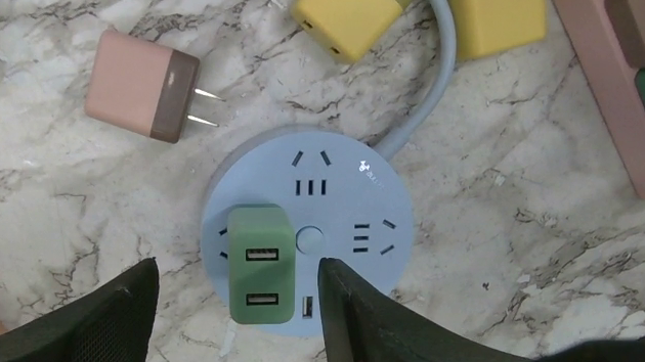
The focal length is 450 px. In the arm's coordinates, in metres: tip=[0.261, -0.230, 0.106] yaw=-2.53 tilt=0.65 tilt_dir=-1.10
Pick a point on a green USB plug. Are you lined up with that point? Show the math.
Green USB plug: at (260, 226)
Spot straight below the gripper: (234, 248)
Offset right in the picture ~ 0.010 m
Offset up in the picture ~ 0.009 m
Picture right, in the arm's axes = (cos(yaw), sin(yaw)) = (cos(-2.53), sin(-2.53)) = (-0.819, -0.574)
Picture up, in the arm's axes = (-sin(yaw), cos(yaw)) = (0.574, -0.819)
Move = offset right * picture right + offset up * picture up = 0.010 * (-0.819, -0.574) + 0.009 * (0.574, -0.819) = (-0.003, -0.013) m
Goal = tip + move = (0.261, -0.230) + (-0.003, -0.013) = (0.258, -0.243) m
Distance to move = sqrt((-0.003)**2 + (-0.013)**2) = 0.013 m
Lined up (within 0.02 m)? 0.013 < 0.02, so yes
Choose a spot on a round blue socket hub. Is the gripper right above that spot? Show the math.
Round blue socket hub: at (305, 170)
Spot straight below the gripper: (234, 248)
Offset right in the picture ~ 0.037 m
Offset up in the picture ~ 0.023 m
Picture right, in the arm's axes = (cos(yaw), sin(yaw)) = (cos(-2.53), sin(-2.53)) = (-0.819, -0.574)
Picture up, in the arm's axes = (-sin(yaw), cos(yaw)) = (0.574, -0.819)
Move = offset right * picture right + offset up * picture up = 0.037 * (-0.819, -0.574) + 0.023 * (0.574, -0.819) = (-0.017, -0.040) m
Goal = tip + move = (0.261, -0.230) + (-0.017, -0.040) = (0.244, -0.270) m
Distance to move = sqrt((-0.017)**2 + (-0.040)**2) = 0.043 m
Lined up (within 0.02 m)? 0.043 >= 0.02, so no
